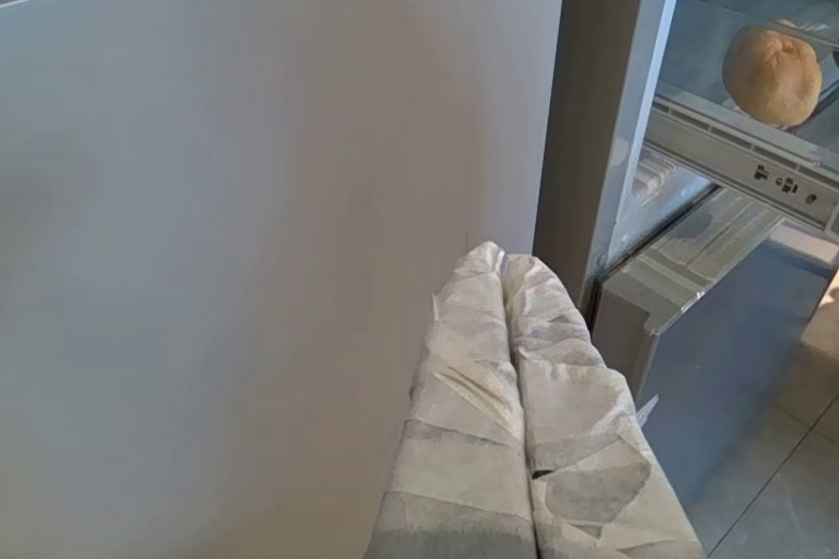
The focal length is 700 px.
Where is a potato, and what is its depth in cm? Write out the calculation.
Pixel: (772, 76)
Opposite edges: (723, 61), (819, 93)
Span in pixels = sqrt((819 - 723)^2 + (93 - 61)^2) = 101 px
True span ≈ 8.1 cm
Distance from the camera = focal length * true span / span in pixels = 700 * 8.1 / 101 = 56.1 cm
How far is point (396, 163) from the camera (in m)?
0.343
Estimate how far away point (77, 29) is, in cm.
21.2
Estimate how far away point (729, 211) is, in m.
0.613
